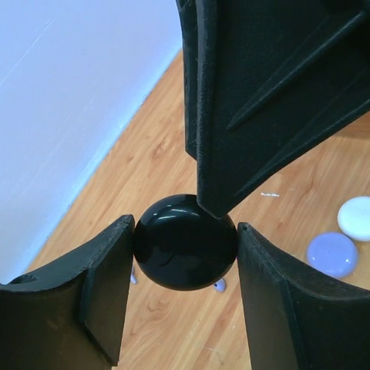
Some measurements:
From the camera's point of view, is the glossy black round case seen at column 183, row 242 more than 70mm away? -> yes
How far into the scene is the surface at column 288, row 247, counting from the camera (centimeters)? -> 35.4cm
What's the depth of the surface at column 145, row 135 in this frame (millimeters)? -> 638mm
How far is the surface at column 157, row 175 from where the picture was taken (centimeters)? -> 55.0cm
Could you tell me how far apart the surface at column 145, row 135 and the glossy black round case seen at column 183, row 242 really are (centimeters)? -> 53.2cm
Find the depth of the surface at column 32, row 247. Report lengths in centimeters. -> 65.3cm
